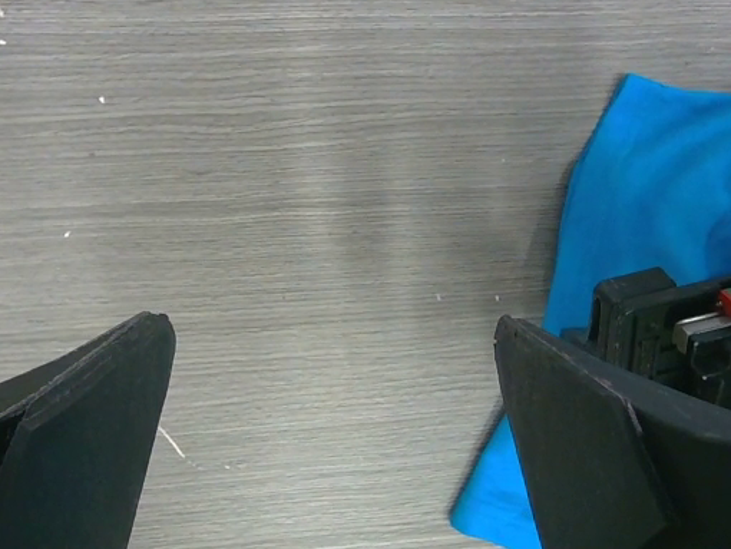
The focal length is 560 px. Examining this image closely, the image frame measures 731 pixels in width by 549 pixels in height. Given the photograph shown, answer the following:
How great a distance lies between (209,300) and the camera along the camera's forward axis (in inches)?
11.94

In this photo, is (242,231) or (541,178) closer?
(242,231)

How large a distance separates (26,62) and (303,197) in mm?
157

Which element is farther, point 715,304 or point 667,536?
point 715,304

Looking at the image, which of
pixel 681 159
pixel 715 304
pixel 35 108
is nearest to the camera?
pixel 715 304

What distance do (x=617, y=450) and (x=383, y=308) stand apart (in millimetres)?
230

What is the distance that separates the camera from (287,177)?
302 millimetres

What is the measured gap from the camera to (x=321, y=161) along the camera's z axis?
0.996ft

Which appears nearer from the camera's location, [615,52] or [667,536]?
[667,536]

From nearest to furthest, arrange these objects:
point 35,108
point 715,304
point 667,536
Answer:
point 667,536, point 715,304, point 35,108

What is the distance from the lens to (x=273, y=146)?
29.9 cm

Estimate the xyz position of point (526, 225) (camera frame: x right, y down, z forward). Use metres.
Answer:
(0.092, -0.028, 0.324)

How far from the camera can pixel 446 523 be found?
337 mm

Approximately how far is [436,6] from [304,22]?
0.238 ft

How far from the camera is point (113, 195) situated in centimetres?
29.0

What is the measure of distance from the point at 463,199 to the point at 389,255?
5.2cm

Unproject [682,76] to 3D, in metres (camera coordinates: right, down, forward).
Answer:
(0.184, -0.115, 0.327)

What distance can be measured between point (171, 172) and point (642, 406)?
0.860 ft

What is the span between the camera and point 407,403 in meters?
0.33

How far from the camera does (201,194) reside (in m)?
0.30

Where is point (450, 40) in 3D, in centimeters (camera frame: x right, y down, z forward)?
(4.6, -12.8, 30.6)

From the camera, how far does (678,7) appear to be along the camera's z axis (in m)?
0.32

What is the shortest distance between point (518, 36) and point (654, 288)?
18.6 centimetres
